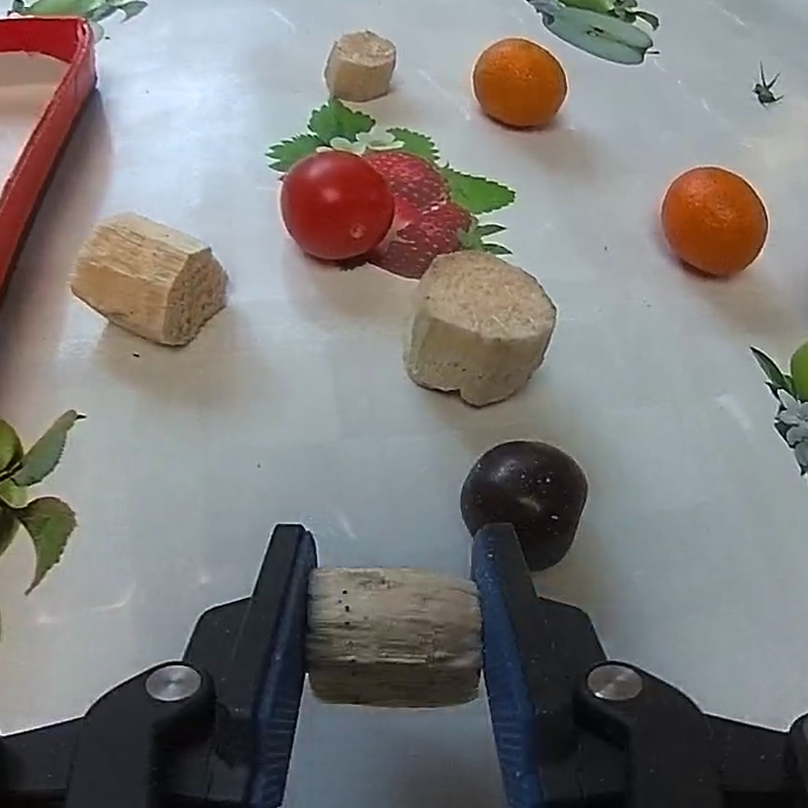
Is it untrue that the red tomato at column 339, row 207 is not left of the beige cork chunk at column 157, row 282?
No
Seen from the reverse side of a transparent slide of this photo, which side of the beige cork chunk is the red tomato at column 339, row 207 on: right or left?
Left
